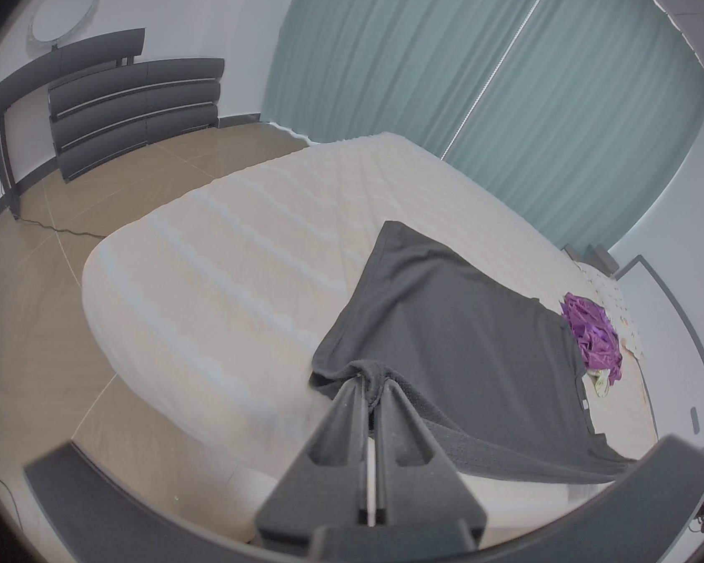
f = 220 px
Which is the far one, the point at (290, 385) or the point at (334, 325)?
The point at (334, 325)
Of the point at (481, 160) and the point at (507, 417), which one is farther from the camera?
The point at (481, 160)
What's the range from the camera to the point at (320, 237)?
~309 mm
Please tell me whether the point at (394, 344) or the point at (543, 173) is farther from the camera.
The point at (543, 173)
What is the distance between the point at (543, 173) and the point at (394, 344), measured point to point?
~1761 mm
Checking: how far is the point at (290, 385) from the point at (334, 325)?
~75 mm
